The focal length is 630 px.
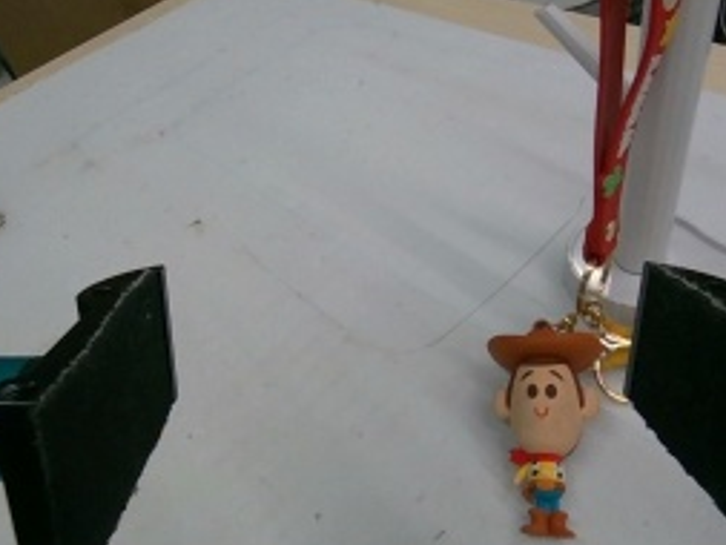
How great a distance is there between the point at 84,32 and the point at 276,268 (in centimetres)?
184.6

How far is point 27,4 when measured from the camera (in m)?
1.726

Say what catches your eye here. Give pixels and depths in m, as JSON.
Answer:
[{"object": "cowboy keychain", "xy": [543, 420], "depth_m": 0.213}]

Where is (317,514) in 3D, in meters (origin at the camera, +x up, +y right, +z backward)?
(-0.088, -0.017, -0.225)

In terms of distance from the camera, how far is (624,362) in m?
0.240

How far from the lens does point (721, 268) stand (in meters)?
0.254

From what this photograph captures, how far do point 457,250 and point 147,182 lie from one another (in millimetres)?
212

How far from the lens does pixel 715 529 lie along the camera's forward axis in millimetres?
200

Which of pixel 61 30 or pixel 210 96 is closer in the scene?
pixel 210 96

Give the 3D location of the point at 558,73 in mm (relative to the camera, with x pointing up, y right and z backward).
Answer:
(121, 118, -385)

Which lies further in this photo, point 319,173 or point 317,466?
point 319,173

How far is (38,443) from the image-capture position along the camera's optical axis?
0.203 ft

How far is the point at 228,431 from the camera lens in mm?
256

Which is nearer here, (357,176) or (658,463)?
(658,463)

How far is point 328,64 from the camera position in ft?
1.485

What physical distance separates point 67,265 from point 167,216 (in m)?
0.064

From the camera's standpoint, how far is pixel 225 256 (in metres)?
0.331

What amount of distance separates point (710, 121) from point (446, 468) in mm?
233
